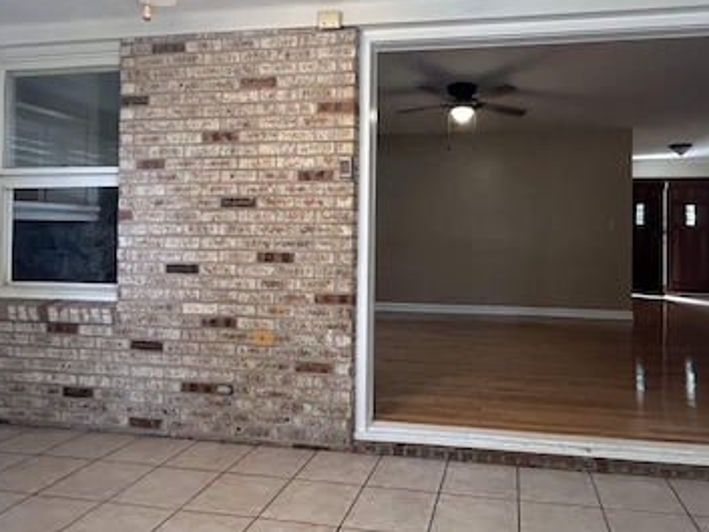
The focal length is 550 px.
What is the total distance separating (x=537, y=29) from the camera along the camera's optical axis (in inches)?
101

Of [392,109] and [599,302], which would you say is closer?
[392,109]

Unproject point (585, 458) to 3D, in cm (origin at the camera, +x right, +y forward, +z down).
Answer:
(111, 255, 91)

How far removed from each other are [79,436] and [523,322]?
15.8ft

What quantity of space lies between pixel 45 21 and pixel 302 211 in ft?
6.05

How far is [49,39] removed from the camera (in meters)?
3.27

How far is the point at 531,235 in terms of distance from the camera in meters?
6.91

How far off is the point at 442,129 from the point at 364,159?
167 inches

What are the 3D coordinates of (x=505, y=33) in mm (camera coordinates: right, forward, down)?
(765, 2613, -1177)

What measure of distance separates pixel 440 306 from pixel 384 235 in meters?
1.24

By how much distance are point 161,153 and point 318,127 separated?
0.89 m

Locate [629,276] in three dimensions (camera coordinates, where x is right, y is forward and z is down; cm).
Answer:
(346, 650, 12)

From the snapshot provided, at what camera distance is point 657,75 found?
4148 millimetres

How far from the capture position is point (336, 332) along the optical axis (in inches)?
112

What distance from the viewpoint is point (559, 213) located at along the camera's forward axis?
677 cm

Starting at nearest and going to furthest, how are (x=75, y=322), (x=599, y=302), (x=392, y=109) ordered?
(x=75, y=322) < (x=392, y=109) < (x=599, y=302)

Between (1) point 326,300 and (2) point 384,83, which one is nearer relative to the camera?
(1) point 326,300

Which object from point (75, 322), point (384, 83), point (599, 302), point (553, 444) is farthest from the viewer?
point (599, 302)

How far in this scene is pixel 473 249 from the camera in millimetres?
7194

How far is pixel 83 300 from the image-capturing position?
337 cm

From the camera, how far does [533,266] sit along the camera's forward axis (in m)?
6.91

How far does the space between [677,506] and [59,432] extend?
3.14m

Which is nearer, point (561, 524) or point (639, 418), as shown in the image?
point (561, 524)
